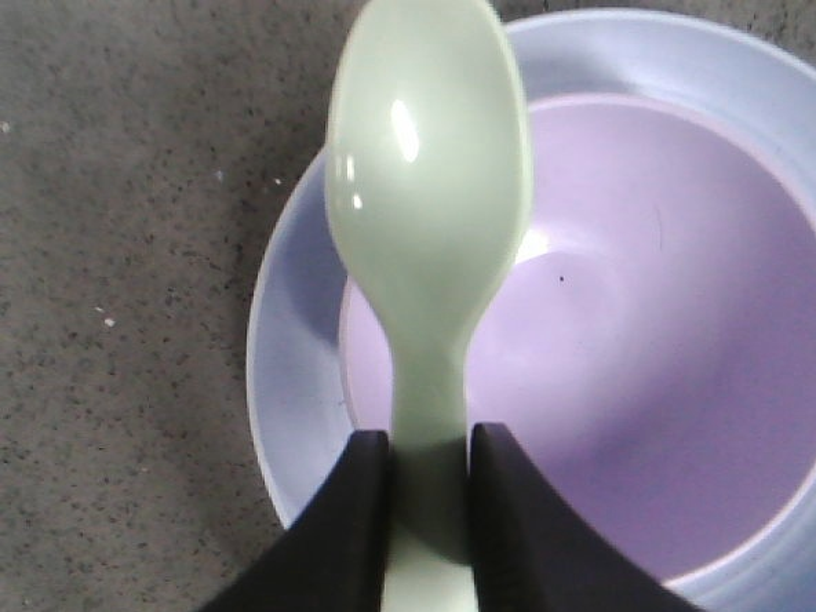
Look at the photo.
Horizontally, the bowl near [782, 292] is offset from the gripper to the right.
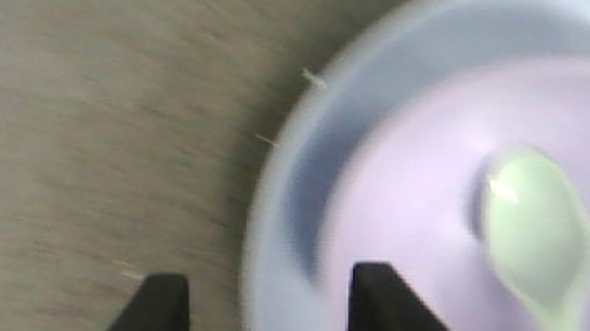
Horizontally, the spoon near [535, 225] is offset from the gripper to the right.
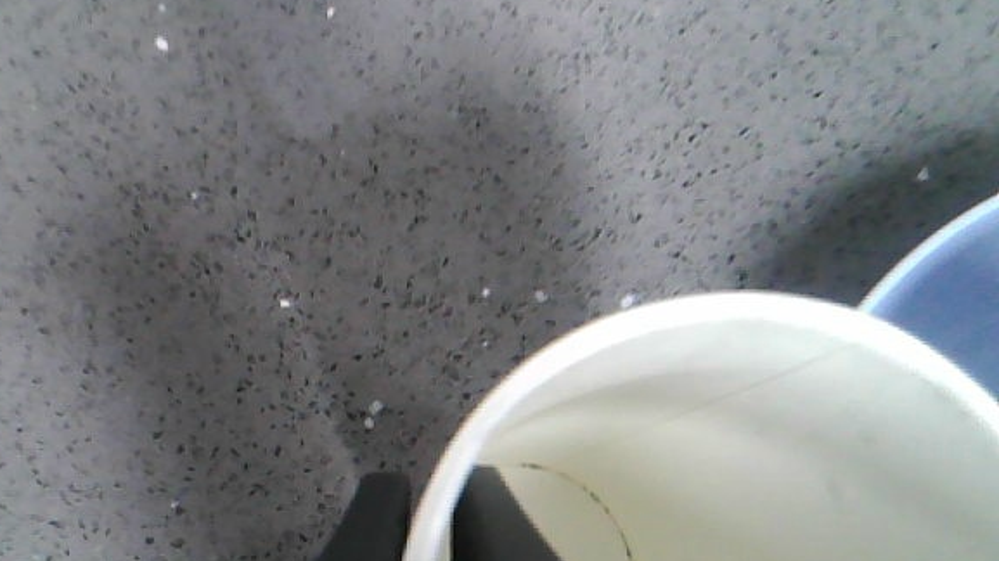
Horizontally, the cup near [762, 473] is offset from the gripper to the right.
